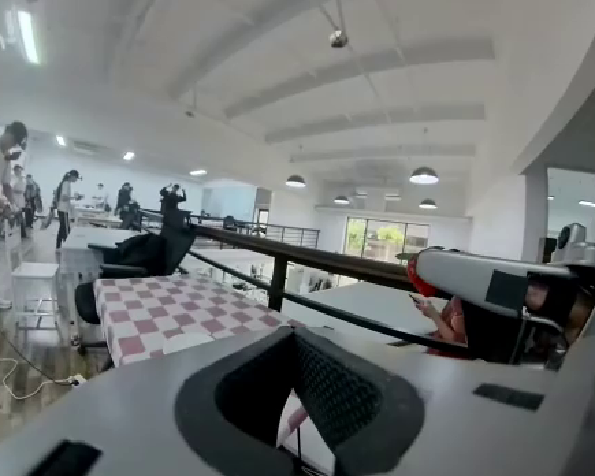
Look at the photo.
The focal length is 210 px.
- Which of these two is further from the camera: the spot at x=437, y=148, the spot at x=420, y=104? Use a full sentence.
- From the camera's viewpoint, the farther of the spot at x=437, y=148 and the spot at x=420, y=104 is the spot at x=437, y=148.
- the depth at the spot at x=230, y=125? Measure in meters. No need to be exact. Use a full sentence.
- From where the picture was taken, the spot at x=230, y=125 is about 4.3 metres away.
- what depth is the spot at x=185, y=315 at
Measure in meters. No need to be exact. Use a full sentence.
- The camera's distance to the spot at x=185, y=315 comes out to 0.7 metres.
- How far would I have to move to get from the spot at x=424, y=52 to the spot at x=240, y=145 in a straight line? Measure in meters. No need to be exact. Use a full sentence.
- As the crow flies, the spot at x=424, y=52 to the spot at x=240, y=145 is 4.3 metres.
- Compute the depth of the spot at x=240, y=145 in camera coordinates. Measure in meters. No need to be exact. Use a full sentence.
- The estimated depth of the spot at x=240, y=145 from the camera is 4.8 metres.
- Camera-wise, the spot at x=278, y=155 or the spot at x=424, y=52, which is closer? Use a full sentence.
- In the depth comparison of the spot at x=278, y=155 and the spot at x=424, y=52, the closer one is the spot at x=424, y=52.
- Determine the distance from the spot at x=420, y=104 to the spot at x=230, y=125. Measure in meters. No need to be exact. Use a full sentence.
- The distance of the spot at x=420, y=104 from the spot at x=230, y=125 is about 4.1 metres.
